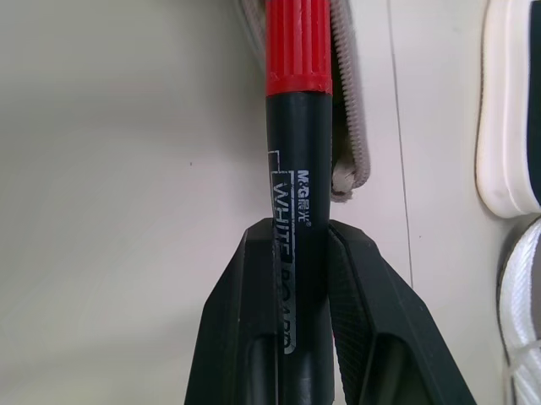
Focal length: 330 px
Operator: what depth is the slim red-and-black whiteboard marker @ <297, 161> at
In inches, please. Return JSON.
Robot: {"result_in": 3.3}
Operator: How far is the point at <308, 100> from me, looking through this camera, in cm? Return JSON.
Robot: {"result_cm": 8.3}
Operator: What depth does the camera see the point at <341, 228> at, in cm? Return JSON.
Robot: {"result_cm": 8.9}
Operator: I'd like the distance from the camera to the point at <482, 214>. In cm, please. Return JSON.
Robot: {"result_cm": 33.0}
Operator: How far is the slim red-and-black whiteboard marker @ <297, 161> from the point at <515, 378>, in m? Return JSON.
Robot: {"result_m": 0.408}
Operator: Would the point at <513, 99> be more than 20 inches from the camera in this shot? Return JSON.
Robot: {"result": false}
